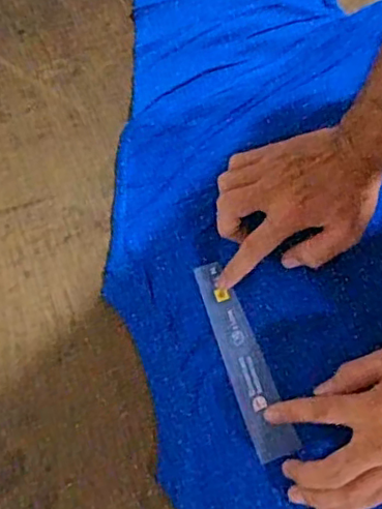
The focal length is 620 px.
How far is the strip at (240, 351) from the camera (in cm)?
50.6
